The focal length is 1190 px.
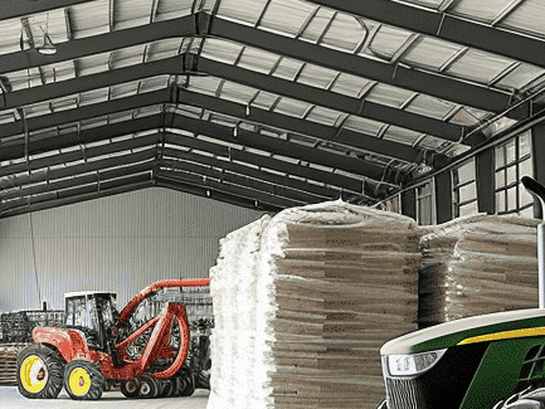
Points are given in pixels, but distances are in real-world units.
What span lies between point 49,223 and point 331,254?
46.2 metres

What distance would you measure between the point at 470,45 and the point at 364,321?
15153mm

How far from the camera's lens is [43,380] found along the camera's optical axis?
25823 mm

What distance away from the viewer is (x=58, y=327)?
26.8m

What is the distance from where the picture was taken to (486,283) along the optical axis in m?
10.8

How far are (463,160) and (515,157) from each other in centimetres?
360

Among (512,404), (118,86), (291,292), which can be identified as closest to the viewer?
(512,404)

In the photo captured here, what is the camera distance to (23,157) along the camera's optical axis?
43782mm

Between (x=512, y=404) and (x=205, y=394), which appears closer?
(x=512, y=404)

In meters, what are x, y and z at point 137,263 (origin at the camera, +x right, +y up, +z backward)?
(-6.19, -2.70, -54.75)

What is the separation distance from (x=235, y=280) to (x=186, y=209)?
41.6 meters

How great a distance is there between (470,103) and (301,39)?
4.50 meters

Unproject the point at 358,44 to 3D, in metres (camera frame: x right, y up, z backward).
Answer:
(2.03, 3.80, -28.30)

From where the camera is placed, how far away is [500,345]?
20.8ft

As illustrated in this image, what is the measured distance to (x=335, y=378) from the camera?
35.8 ft

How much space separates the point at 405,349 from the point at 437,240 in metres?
5.12

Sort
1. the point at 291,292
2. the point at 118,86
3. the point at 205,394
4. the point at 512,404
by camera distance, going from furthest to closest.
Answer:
the point at 118,86 → the point at 205,394 → the point at 291,292 → the point at 512,404

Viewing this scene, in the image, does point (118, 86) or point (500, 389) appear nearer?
point (500, 389)

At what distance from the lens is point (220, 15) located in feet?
94.7

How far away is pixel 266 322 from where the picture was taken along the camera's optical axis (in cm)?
1116

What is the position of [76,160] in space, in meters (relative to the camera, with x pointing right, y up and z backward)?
(-7.75, 1.74, -46.90)

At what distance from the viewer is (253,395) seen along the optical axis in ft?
38.6
